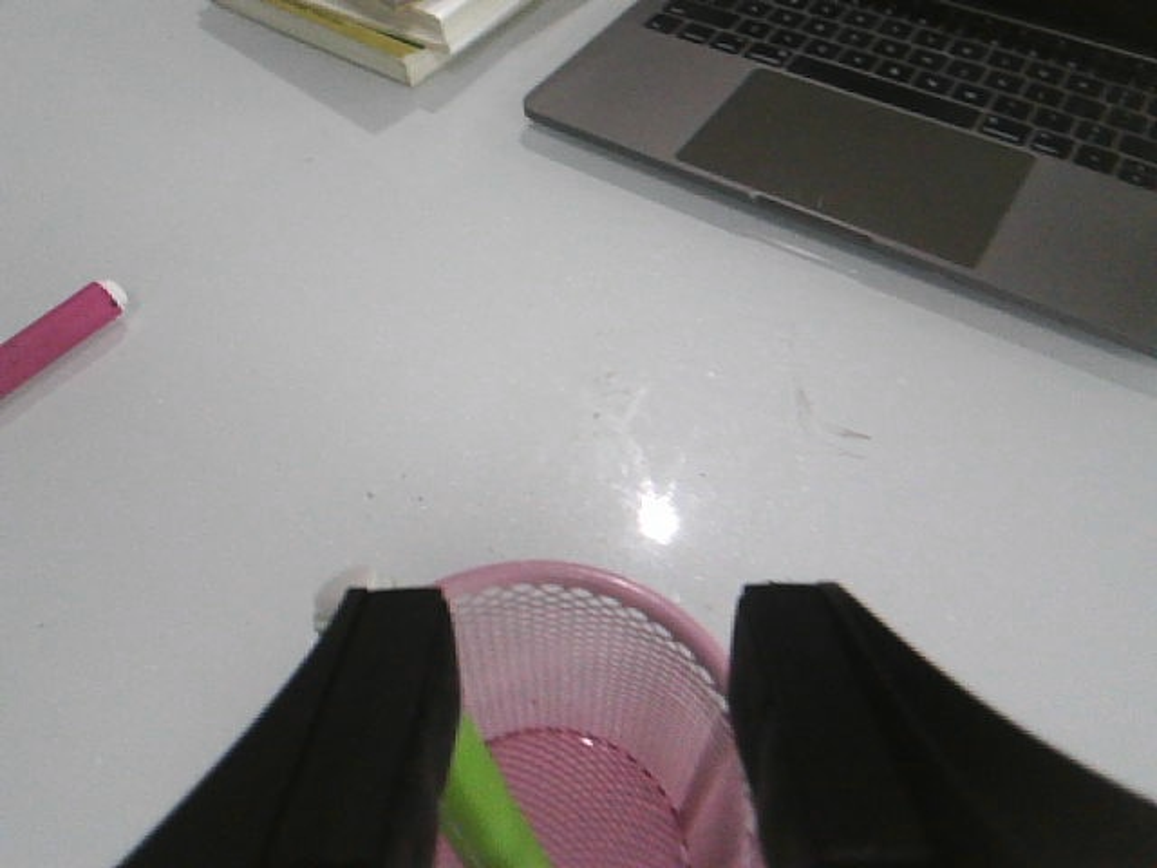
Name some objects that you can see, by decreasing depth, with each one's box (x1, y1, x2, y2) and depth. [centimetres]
gray laptop: [526, 0, 1157, 354], 40.4 cm
pink marker: [0, 280, 127, 400], 34.6 cm
pink mesh pen holder: [439, 562, 763, 868], 22.6 cm
green marker: [441, 714, 551, 868], 16.7 cm

